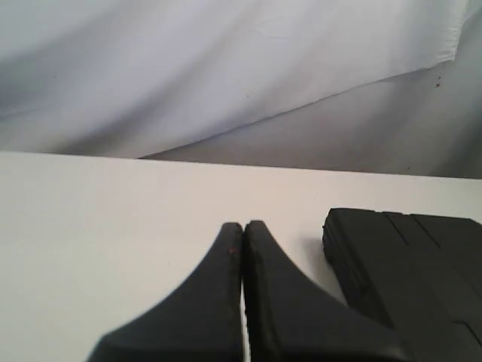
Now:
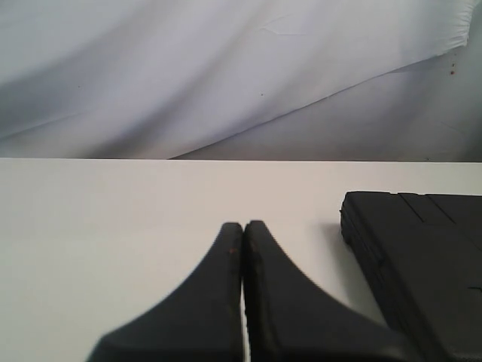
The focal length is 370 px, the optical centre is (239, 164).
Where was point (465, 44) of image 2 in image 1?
[453, 58]
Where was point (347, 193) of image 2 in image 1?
[331, 209]
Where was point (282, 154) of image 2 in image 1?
[266, 157]
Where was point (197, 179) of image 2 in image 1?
[177, 183]
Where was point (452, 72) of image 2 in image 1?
[437, 85]
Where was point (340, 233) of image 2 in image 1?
[321, 250]
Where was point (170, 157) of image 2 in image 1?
[150, 155]
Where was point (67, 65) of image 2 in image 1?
[45, 52]
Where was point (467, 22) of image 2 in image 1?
[456, 37]
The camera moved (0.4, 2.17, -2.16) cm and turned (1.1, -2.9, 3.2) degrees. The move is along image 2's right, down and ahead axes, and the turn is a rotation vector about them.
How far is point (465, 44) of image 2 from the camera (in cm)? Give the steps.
In image 1: (453, 58)
Lens distortion: small
With the camera's turn undone = (453, 58) rotated by (-1.1, 2.9, -3.2) degrees = (471, 50)
Shift in x = 471 - 465 = 6 px, too small to triangulate
Depth ≈ 95.6 cm
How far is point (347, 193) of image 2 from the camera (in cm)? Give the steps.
In image 1: (331, 209)
Lens distortion: small
With the camera's turn undone = (331, 209) rotated by (-1.1, 2.9, -3.2) degrees = (354, 211)
Shift in y = 211 - 193 = 18 px
Pixels from centre = 211 - 164 = 47 px
Depth = (focal length × move down - pixels from centre × move ahead) / shift = (370 × 2.17 - 47 × (-2.16)) / 18 = (802.9 - (-101.52)) / 18 = 904.42 / 18 = 50.2 cm
